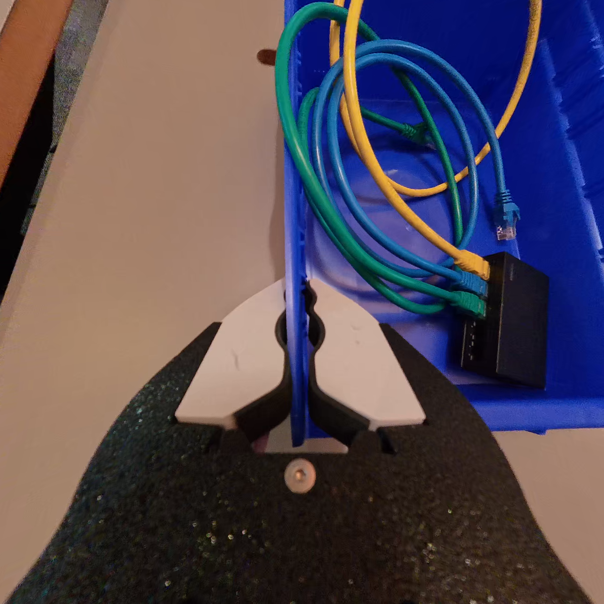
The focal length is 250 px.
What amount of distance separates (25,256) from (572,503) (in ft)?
1.46

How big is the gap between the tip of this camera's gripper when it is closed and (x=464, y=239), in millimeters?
142

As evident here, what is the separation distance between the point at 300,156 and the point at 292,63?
0.206ft

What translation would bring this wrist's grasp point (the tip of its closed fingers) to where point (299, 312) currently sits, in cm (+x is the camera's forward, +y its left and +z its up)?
(-3.4, 0.1, -1.5)

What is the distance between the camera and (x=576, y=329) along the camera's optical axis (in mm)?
174

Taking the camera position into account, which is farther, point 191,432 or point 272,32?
point 272,32

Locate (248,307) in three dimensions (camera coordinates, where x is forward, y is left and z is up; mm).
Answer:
(103, 22, -2)

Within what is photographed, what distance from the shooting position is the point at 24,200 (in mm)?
206

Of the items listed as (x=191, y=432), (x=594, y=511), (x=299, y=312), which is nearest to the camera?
(x=191, y=432)

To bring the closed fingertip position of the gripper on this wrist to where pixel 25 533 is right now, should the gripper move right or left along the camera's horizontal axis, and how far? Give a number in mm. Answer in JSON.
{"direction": "left", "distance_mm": 174}

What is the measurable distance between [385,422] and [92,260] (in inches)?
9.31

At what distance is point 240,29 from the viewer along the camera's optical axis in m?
0.25

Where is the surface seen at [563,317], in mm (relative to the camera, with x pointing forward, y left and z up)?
(182, -188, -11)

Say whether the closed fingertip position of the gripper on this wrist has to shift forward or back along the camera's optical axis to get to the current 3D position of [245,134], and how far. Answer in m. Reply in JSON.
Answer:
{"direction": "forward", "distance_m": 0.086}

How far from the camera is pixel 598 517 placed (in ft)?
0.59

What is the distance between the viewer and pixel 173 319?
0.19 m

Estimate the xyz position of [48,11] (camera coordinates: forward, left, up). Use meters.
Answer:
(0.206, 0.206, 0.236)

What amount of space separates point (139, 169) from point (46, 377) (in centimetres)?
17.6

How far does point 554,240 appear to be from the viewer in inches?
7.48

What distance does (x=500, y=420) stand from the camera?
0.13 m

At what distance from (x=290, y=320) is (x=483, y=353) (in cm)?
14.2

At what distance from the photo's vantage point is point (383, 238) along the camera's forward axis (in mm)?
136

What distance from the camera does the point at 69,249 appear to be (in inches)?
7.81

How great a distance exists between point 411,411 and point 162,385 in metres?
0.07

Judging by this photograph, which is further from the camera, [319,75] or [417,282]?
[319,75]

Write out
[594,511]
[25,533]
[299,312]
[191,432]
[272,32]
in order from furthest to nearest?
[272,32]
[594,511]
[25,533]
[299,312]
[191,432]
